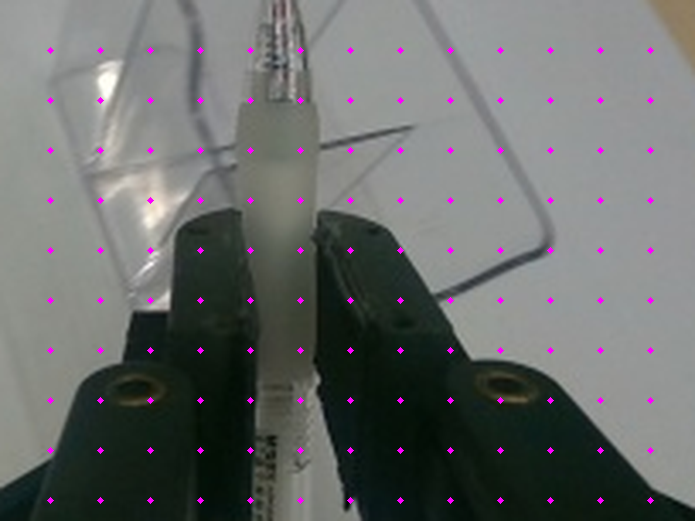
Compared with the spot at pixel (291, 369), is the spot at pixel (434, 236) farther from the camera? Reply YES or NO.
YES
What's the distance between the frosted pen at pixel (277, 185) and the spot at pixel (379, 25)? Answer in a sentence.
The real-world distance between the frosted pen at pixel (277, 185) and the spot at pixel (379, 25) is approximately 25.7cm.
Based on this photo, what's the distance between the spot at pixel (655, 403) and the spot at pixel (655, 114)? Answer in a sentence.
From the spot at pixel (655, 403) to the spot at pixel (655, 114) it is 14.9cm.
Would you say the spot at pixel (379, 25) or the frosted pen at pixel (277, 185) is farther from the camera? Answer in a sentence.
Of the spot at pixel (379, 25) and the frosted pen at pixel (277, 185), the one farther from the camera is the spot at pixel (379, 25).
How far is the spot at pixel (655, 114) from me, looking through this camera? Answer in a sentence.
From the lens, the spot at pixel (655, 114) is about 38.3cm away.
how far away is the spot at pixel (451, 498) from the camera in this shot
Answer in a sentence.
The photo places the spot at pixel (451, 498) at a depth of 7.2cm.
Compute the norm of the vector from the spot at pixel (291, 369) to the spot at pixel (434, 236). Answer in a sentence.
As the crow flies, the spot at pixel (291, 369) to the spot at pixel (434, 236) is 20.5cm.
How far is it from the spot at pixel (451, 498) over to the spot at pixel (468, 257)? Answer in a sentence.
The vector from the spot at pixel (451, 498) to the spot at pixel (468, 257) has a length of 22.6cm.
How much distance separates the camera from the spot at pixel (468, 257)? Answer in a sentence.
Measured from the camera, the spot at pixel (468, 257) is 29.4cm away.
